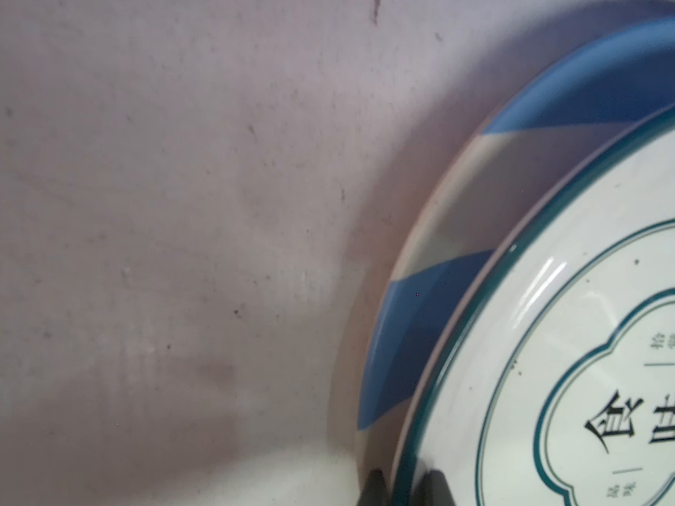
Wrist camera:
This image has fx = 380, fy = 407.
Which one's further back, the blue-white striped plate at 444,274 or the surface at 674,439?
=> The surface at 674,439
